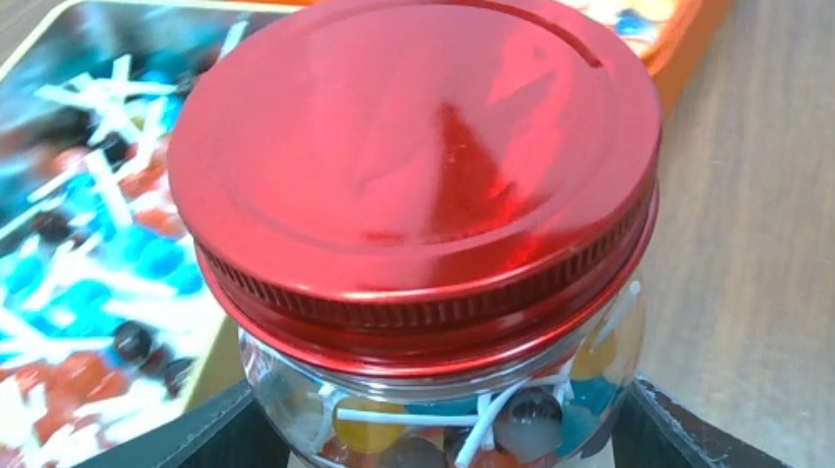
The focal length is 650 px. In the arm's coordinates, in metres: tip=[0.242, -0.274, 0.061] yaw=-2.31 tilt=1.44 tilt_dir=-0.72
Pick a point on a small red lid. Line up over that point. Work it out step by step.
Small red lid: pixel (410, 172)
Going straight down, the gripper lands at: (454, 383)
Gap right in the image: about 0.005 m (measured in the arm's xy plane; from this camera angle, the point appears left of the landing spot)
Gap up in the image: about -0.012 m (measured in the arm's xy plane; from this camera angle, the point appears above the landing spot)
Image right, in the arm's axes = (cos(yaw), sin(yaw)) = (cos(-2.31), sin(-2.31)) = (-0.674, -0.739)
Image up, in the arm's axes = (-sin(yaw), cos(yaw)) = (0.739, -0.674)
Move = gap right * image right + gap up * image up = 0.005 * (-0.674, -0.739) + (-0.012) * (0.739, -0.674) = (-0.012, 0.004) m
New position = tip + move = (0.242, -0.274) + (-0.012, 0.004) = (0.230, -0.270) m
Length of the move = sqrt((-0.012)^2 + 0.004^2) = 0.013 m
Lined up before the move (within 0.02 m)? 0.013 < 0.02, so yes
